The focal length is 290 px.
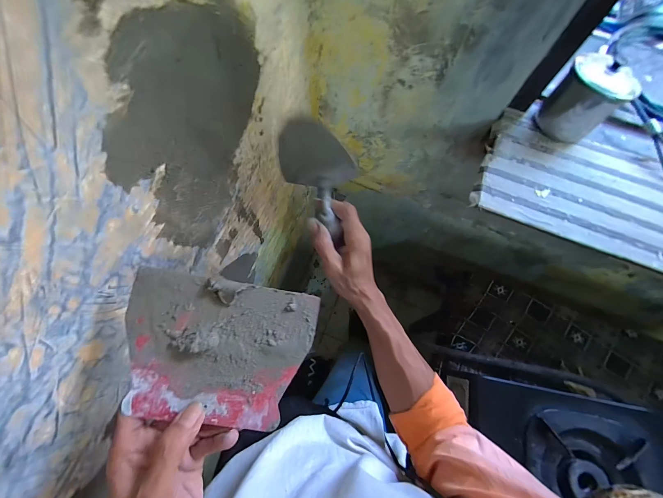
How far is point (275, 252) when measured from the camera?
81.2cm

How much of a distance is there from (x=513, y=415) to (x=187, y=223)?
0.62m

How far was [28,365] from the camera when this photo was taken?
0.24 m

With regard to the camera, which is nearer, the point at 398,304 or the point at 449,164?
the point at 449,164

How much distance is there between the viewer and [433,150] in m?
0.68

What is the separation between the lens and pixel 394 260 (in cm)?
133.3

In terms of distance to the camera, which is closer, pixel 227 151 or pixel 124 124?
pixel 124 124

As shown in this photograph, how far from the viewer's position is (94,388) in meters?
0.33

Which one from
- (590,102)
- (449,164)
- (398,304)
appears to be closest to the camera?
(590,102)

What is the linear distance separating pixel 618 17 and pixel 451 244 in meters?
0.93

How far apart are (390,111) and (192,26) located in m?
0.44

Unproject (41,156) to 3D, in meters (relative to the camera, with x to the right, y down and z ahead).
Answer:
(-0.201, -0.064, 0.199)

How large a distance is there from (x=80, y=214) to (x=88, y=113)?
81 millimetres

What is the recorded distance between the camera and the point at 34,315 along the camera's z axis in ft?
0.76

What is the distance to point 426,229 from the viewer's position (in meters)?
1.01

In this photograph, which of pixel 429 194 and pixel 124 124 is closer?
pixel 124 124

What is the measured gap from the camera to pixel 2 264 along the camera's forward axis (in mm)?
200

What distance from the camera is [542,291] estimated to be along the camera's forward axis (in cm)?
98.9

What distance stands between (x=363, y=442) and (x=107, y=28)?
21.10 inches

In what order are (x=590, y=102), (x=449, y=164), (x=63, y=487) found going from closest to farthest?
1. (x=63, y=487)
2. (x=590, y=102)
3. (x=449, y=164)

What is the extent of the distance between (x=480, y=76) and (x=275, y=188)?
43.9 cm

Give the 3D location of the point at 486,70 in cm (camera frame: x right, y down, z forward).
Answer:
(26.0, -29.9, 47.9)

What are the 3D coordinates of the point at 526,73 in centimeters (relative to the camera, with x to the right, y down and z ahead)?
(31.4, -28.2, 46.0)
